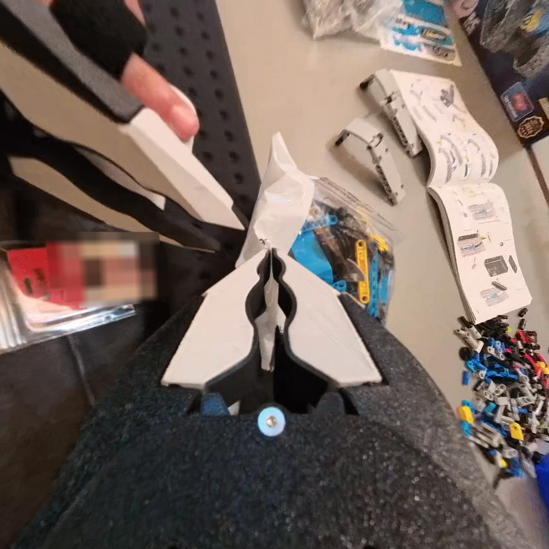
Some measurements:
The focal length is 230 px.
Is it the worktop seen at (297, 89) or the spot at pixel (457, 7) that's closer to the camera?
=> the worktop seen at (297, 89)
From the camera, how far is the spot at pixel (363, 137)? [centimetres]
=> about 25.1 centimetres
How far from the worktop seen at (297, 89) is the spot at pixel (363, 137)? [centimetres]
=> about 10.3 centimetres
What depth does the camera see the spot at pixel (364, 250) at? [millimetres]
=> about 183 millimetres
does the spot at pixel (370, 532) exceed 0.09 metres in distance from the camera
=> no
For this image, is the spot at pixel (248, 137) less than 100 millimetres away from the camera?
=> no
